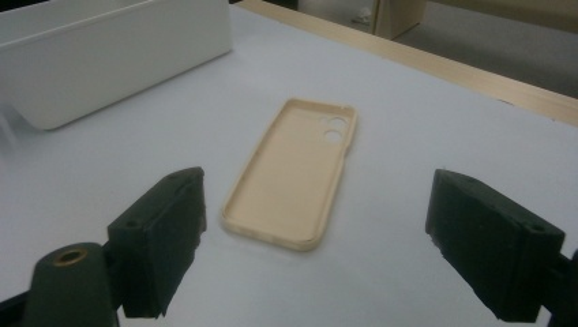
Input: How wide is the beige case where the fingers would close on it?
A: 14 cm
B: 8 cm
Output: B
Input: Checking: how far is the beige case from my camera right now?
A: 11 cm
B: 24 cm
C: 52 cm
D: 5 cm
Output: B
